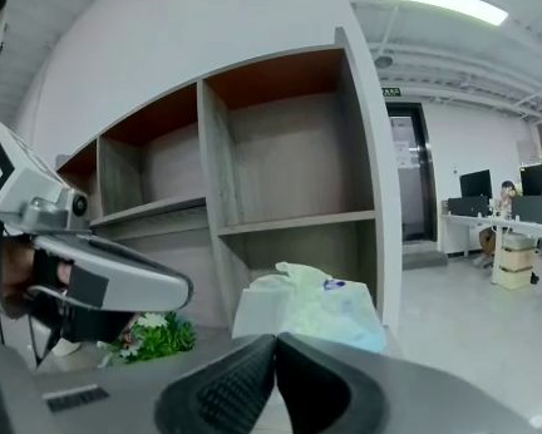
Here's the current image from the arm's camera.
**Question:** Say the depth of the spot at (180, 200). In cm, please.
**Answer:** Looks like 30.6 centimeters.

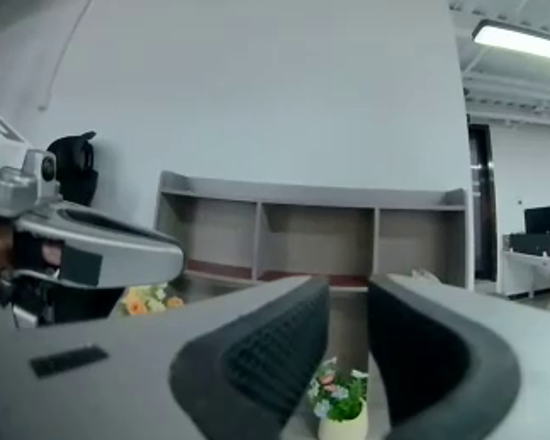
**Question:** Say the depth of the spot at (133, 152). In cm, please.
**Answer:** Looks like 94.2 centimeters.

